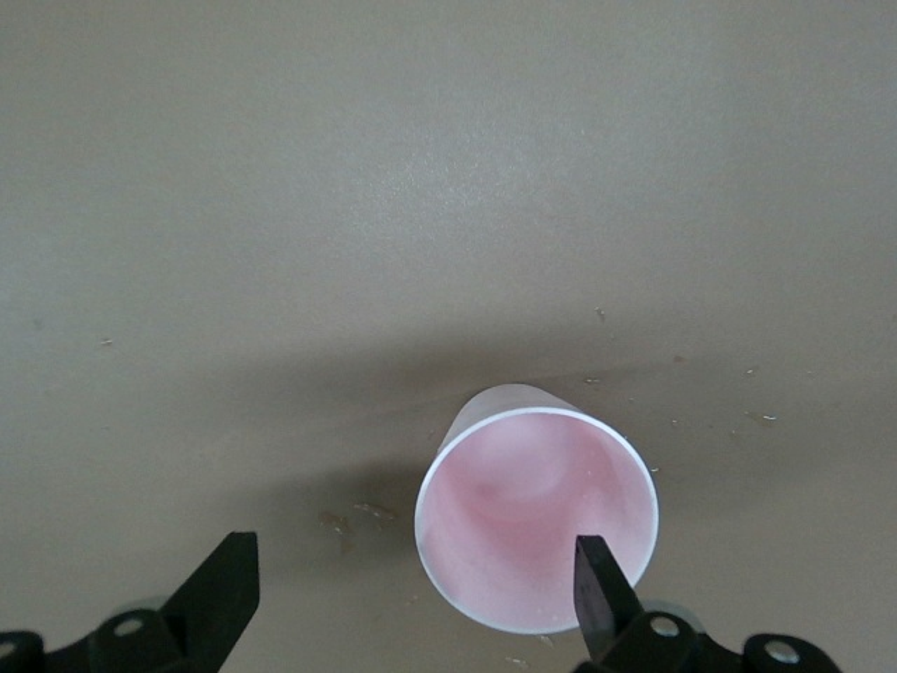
Query: For alignment with the pink cup @ column 527, row 476, is a left correction of the hand required?
Result: no
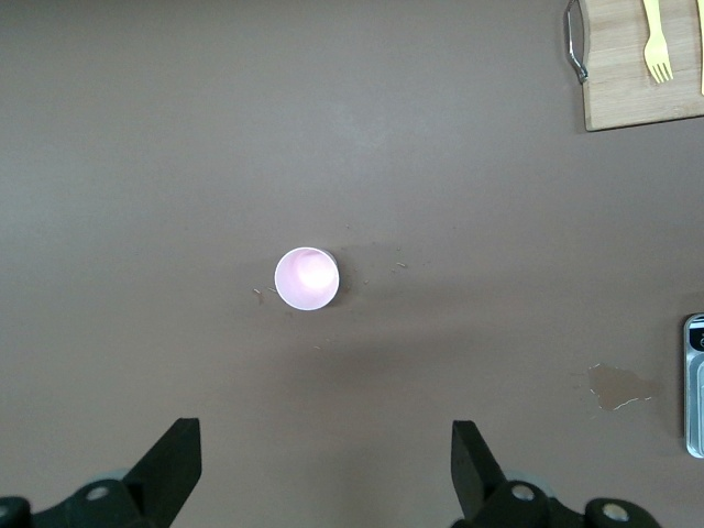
Query: For alignment with the pink cup @ column 306, row 275, is a left correction of the hand required?
Result: yes
